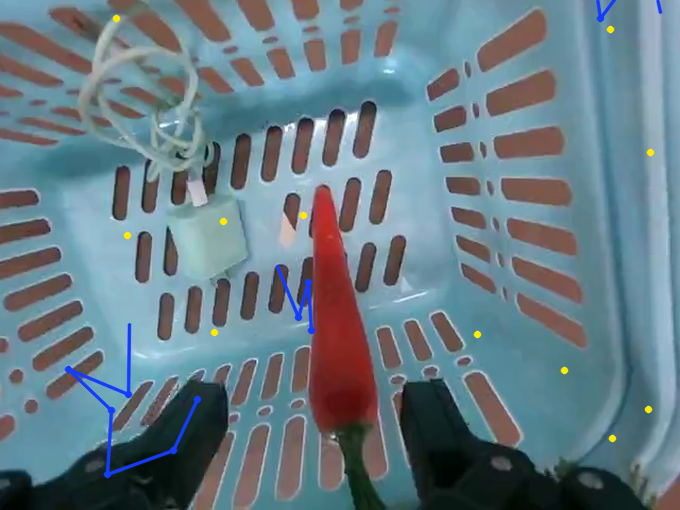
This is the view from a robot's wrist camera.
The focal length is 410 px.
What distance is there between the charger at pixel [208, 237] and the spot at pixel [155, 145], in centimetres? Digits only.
6.5
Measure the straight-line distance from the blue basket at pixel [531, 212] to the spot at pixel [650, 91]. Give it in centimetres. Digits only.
7.4
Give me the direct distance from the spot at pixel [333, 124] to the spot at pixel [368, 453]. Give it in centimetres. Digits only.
20.6
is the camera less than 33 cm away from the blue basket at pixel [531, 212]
yes
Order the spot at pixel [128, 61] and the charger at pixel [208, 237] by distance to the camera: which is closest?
spot at pixel [128, 61]
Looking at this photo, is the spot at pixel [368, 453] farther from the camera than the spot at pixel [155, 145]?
no
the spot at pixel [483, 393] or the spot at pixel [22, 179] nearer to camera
spot at pixel [483, 393]
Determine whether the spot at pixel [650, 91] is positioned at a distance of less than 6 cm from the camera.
no
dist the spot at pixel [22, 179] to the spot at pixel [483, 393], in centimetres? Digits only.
29.9
